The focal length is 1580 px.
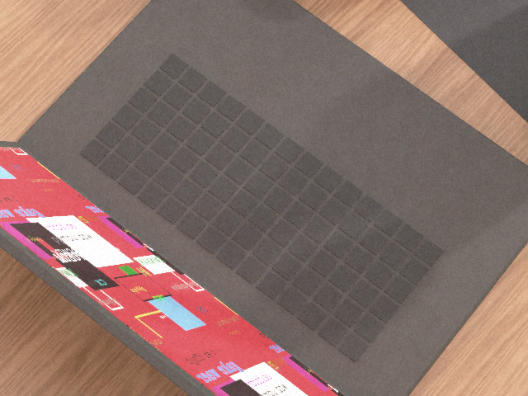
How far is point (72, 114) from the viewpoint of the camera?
1218 mm

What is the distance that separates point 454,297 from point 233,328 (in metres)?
0.176

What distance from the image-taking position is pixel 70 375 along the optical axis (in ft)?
3.777

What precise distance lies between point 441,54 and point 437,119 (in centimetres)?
6.5

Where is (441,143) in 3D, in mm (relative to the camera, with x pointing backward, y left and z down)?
(-1222, -137, -42)

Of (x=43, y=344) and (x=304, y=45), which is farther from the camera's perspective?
(x=304, y=45)

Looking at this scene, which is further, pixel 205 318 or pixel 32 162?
pixel 32 162

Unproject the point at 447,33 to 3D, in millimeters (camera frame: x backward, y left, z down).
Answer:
(-1273, -147, -132)

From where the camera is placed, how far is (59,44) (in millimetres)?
1255

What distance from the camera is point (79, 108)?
1221mm

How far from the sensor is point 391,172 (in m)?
1.211

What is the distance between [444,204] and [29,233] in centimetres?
34.5

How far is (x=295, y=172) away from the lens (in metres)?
1.207

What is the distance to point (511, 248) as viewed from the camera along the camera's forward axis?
3.908 feet

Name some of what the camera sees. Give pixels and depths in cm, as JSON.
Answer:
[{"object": "laptop", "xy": [261, 205], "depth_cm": 119.6}]

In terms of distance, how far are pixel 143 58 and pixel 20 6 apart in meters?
0.113

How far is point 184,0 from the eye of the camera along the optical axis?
1.261 metres
